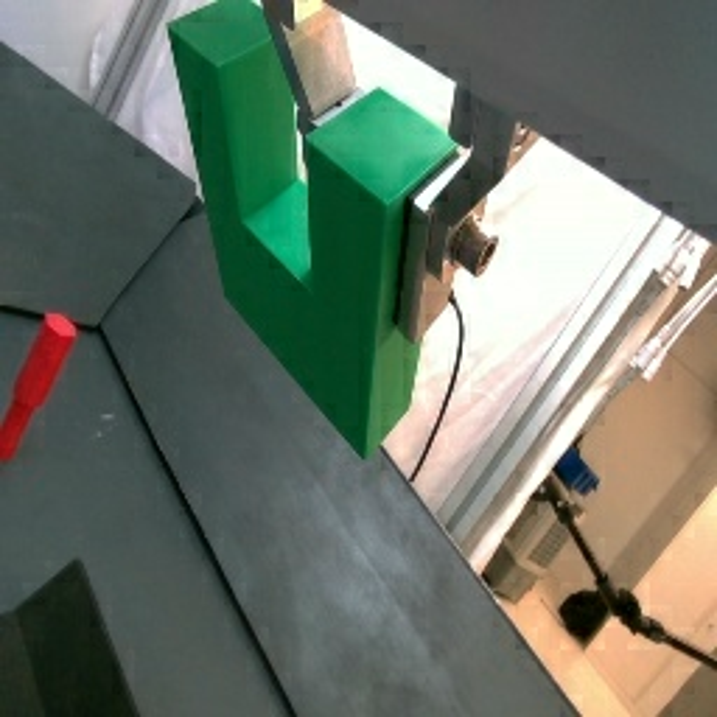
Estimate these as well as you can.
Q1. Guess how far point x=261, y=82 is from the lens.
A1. 5.9 inches

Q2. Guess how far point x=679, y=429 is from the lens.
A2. 162.1 inches

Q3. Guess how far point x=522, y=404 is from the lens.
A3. 20.1 inches

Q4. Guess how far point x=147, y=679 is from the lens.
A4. 12.4 inches

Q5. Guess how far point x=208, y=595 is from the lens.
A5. 15.9 inches

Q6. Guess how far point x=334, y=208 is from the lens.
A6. 4.7 inches

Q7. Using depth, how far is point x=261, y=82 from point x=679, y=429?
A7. 200.7 inches

